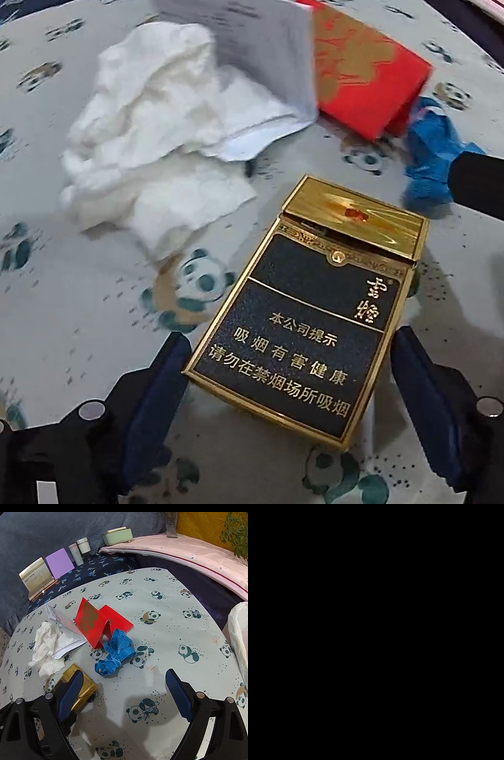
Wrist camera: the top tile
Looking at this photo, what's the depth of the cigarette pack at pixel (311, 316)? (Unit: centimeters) Roughly 11.3 centimeters.
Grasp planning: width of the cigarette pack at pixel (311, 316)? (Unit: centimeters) 5.3 centimeters or so.
